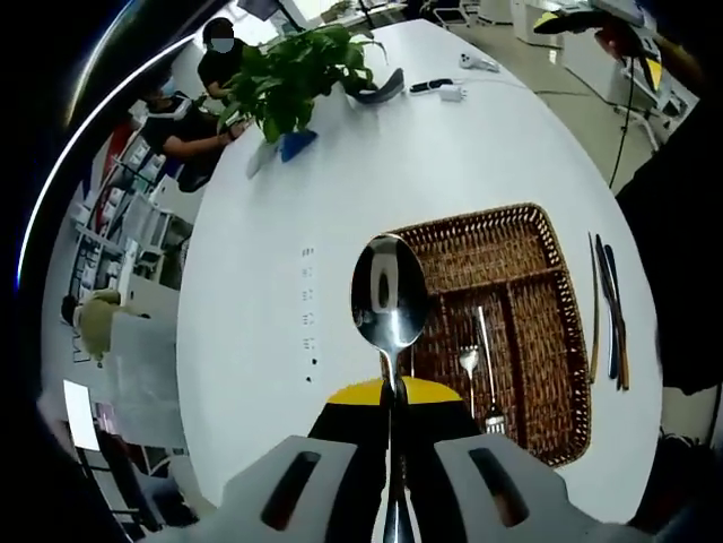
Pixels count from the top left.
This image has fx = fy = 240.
What distance is the surface at (481, 281) from the camera at? Tell me briefly.
Roughly 30.7 cm.

Quick check: how far is the surface at (481, 281) from the surface at (554, 391)? Tell me briefly.
Looks like 18.7 cm.

Could you estimate how far the surface at (304, 266) is from the camera? Tell me briefly.
Depth: 41.9 cm.

Distance from camera to the surface at (453, 129): does it exceed 31 cm? True or false?
True

Distance of the surface at (449, 95) from the lens? Tell me briefly.
Its depth is about 43.2 cm.

The surface at (554, 391) further away than the surface at (232, 131)? True or false?
False

